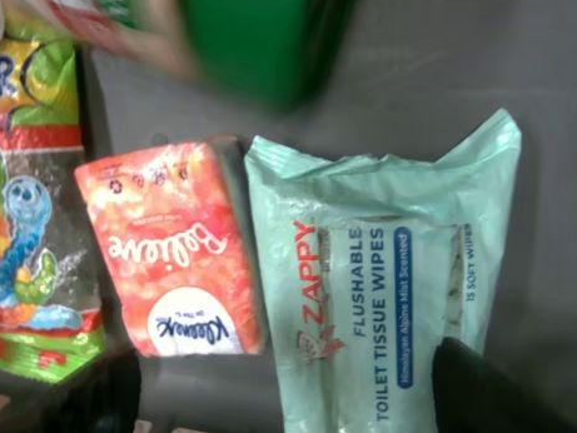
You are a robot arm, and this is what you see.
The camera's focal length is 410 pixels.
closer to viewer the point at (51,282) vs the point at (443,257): the point at (443,257)
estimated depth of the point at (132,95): 6.0 inches
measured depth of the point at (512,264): 5.4 inches
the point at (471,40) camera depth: 4.9 inches
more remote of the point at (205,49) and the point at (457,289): the point at (205,49)
